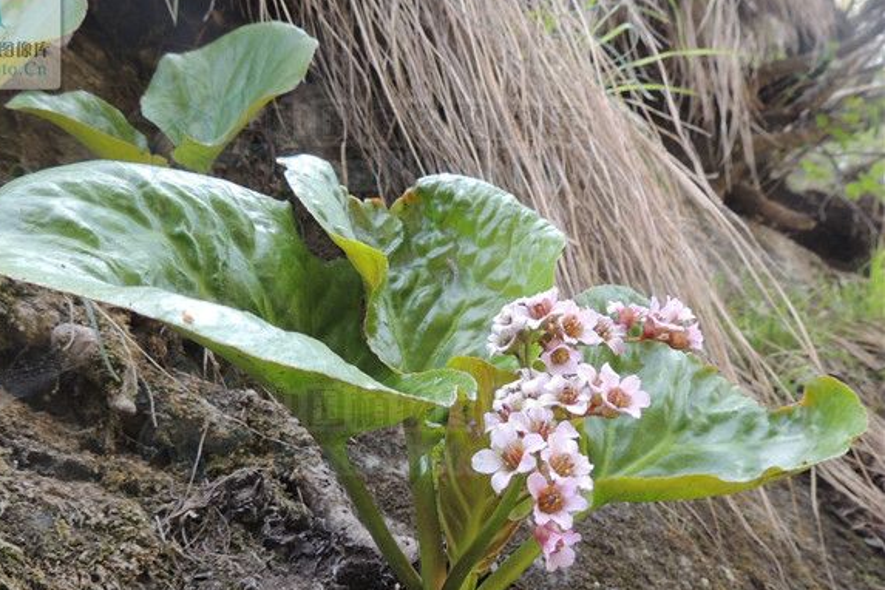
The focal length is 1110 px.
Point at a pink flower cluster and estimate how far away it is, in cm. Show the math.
Position in the image: (566, 400)
Edges: (547, 567), (612, 301)
Apparent size = sqrt((612 - 547)^2 + (567 - 301)^2) = 274 px
Physical size ≈ 9.7 cm
Depth = focal length * physical size / apparent size = 1110 * 9.7 / 274 = 39.3 cm
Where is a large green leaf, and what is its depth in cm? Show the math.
Position in the image: (203, 281)
Edges: (3, 189), (453, 397)
Apparent size = sqrt((453 - 3)^2 + (397 - 189)^2) = 496 px
Physical size ≈ 18.1 cm
Depth = focal length * physical size / apparent size = 1110 * 18.1 / 496 = 40.5 cm
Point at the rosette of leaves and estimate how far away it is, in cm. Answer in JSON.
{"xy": [388, 342], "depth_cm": 46.6}
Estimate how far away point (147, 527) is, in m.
0.479
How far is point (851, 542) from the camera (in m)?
0.692
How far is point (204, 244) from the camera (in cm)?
43.9
